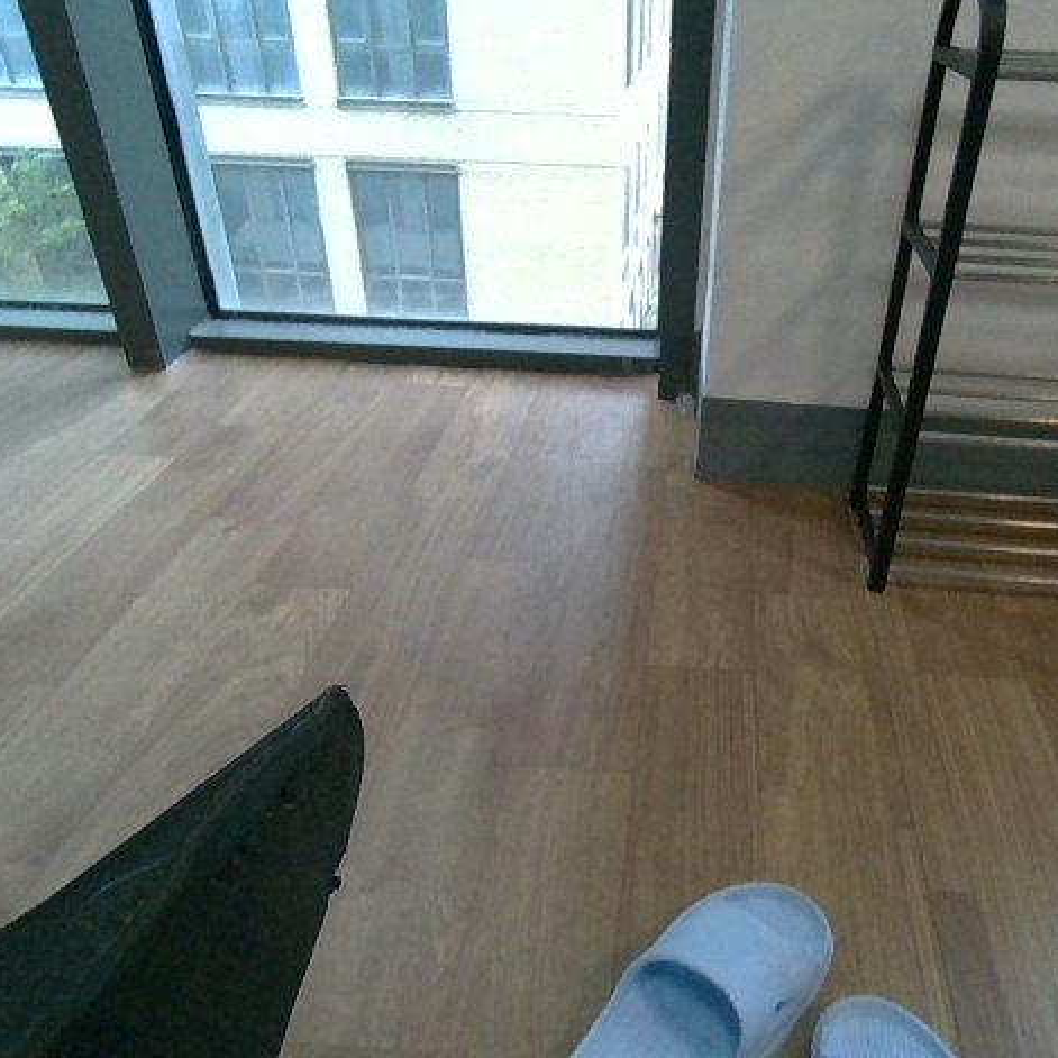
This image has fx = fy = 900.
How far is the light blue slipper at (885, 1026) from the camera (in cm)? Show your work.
Actual span ≈ 7.2 cm
Edge pixels: (816, 1026), (928, 1026)
Span in the image = 928 - 816 = 112 px
Distance = focal length * actual span / span in the image = 900 * 7.2 / 112 = 57.9 cm
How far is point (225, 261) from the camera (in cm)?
166.0
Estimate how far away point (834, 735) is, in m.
0.80
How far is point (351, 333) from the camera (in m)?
1.63
